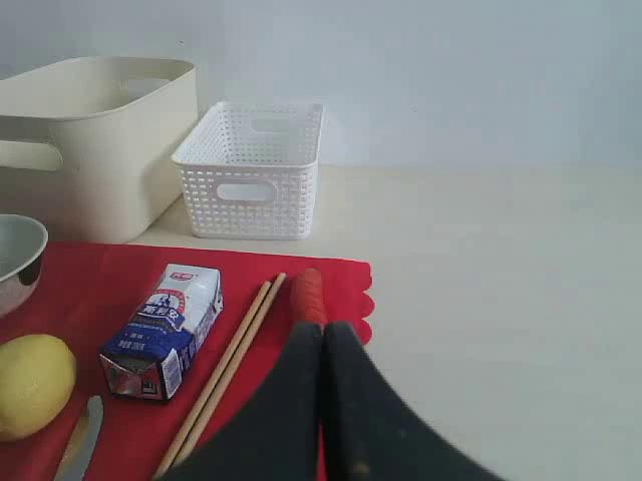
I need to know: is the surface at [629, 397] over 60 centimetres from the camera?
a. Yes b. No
b
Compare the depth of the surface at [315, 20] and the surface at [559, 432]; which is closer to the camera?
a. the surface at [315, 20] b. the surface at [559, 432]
b
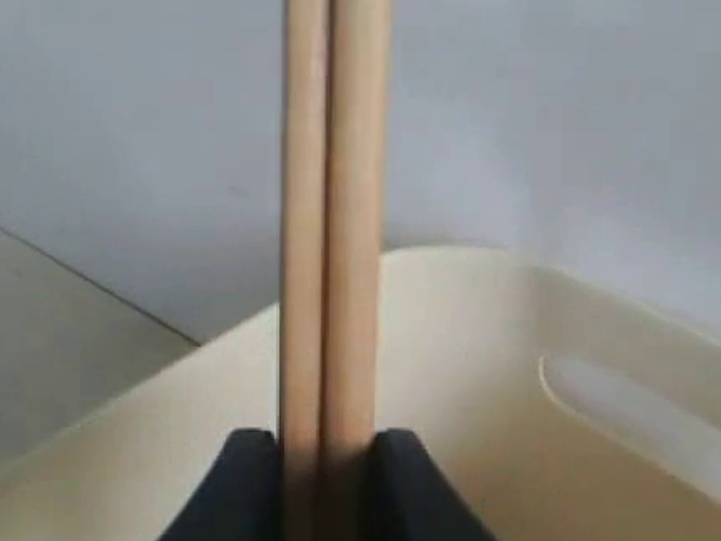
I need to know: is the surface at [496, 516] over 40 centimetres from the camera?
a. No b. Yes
a
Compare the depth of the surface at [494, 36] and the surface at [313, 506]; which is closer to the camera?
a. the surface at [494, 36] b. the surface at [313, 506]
b
